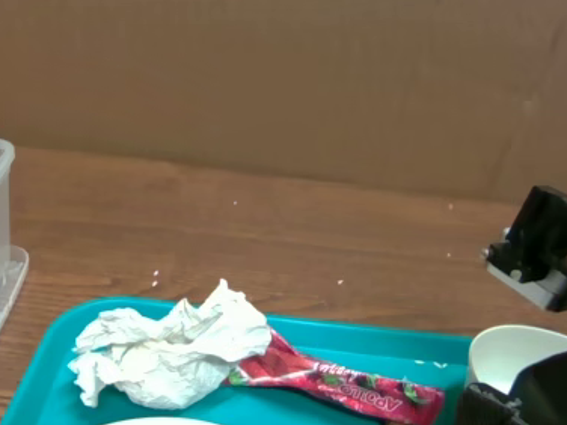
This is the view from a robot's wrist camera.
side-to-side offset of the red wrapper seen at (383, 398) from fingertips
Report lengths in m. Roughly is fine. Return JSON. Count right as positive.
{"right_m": 0.09}
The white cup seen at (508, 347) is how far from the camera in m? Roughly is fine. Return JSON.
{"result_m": 0.32}
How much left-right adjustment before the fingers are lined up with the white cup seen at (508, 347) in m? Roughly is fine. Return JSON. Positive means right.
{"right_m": 0.19}
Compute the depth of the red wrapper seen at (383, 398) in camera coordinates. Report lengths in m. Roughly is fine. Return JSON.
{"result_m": 0.28}
